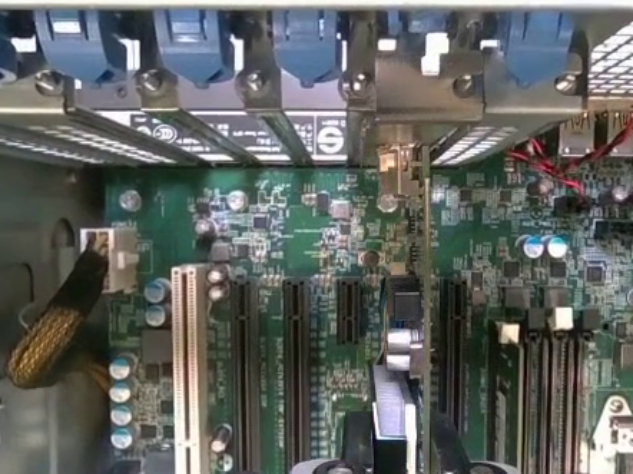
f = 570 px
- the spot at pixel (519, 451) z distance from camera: 21.5 centimetres.
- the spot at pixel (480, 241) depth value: 21.8 centimetres.
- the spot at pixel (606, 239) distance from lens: 21.5 centimetres.
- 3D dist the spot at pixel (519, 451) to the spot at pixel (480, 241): 8.5 centimetres.
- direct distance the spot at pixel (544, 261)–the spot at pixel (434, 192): 5.1 centimetres.
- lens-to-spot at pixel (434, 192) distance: 22.0 centimetres.
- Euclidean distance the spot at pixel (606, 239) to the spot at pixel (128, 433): 20.2 centimetres.
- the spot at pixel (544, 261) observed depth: 21.7 centimetres.
